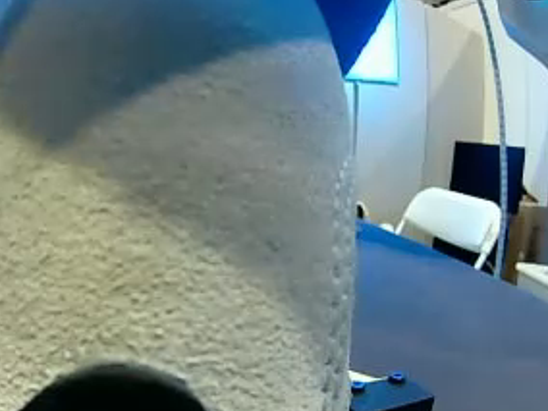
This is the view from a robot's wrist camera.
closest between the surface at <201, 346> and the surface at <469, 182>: The surface at <201, 346>
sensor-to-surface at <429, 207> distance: 1.32 meters
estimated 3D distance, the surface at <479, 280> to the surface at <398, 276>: 0.10 meters
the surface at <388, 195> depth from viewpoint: 2.48 meters
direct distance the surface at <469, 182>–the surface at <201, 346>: 2.70 meters
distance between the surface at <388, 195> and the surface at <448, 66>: 0.99 meters
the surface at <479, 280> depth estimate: 0.36 meters
